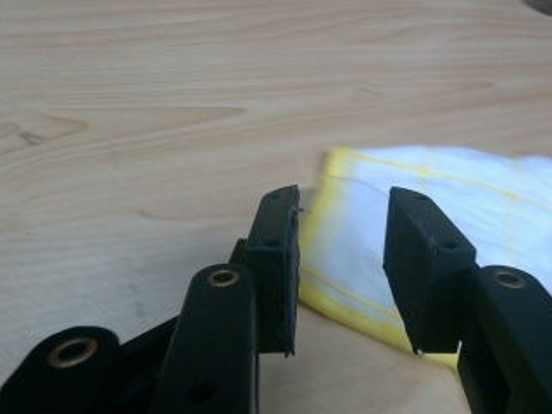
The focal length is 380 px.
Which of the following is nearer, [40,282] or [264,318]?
[264,318]

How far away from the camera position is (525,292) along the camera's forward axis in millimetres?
62

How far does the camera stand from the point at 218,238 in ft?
0.505

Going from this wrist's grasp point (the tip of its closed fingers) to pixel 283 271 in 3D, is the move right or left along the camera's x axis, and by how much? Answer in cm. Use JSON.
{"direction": "left", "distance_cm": 1.8}

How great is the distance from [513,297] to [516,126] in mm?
208

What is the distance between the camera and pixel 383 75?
0.756ft

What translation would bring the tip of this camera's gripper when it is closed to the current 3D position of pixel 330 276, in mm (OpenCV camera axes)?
(3, 26, 41)

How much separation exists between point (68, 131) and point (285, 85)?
0.359 ft

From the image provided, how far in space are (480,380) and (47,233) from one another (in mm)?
147

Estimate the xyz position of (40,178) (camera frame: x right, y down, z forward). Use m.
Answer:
(-0.093, -0.011, 0.158)

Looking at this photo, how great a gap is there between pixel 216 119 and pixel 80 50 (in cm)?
8.1

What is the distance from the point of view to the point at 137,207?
0.156m

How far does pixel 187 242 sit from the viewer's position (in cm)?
15.1

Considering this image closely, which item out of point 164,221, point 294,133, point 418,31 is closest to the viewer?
point 164,221

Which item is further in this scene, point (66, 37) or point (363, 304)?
point (66, 37)

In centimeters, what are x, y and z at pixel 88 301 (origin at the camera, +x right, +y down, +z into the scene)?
(-6.4, 3.2, 13.5)

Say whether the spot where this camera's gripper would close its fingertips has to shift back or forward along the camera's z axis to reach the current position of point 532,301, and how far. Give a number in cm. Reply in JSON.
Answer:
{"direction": "back", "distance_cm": 5.0}

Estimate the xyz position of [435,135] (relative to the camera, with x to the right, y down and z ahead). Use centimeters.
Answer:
(9.2, -4.1, 20.8)

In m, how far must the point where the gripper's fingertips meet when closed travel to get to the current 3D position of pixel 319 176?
0.071

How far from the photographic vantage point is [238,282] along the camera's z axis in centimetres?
7.1

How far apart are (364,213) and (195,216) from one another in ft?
0.245

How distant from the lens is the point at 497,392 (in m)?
0.060

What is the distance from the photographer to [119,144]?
0.172m

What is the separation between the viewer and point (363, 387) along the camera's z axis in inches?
5.14

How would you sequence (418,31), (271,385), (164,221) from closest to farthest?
(271,385)
(164,221)
(418,31)

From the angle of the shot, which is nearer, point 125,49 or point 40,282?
point 40,282

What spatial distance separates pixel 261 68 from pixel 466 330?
183 millimetres
